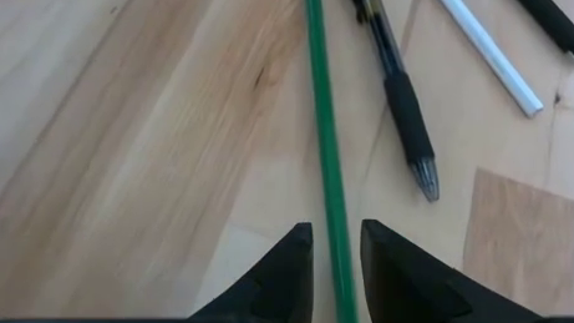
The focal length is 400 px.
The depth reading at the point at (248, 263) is 0.141 metres.
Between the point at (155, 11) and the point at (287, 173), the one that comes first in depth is the point at (287, 173).
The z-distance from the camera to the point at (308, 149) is 0.162 metres.
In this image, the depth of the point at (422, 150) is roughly 0.159 metres.
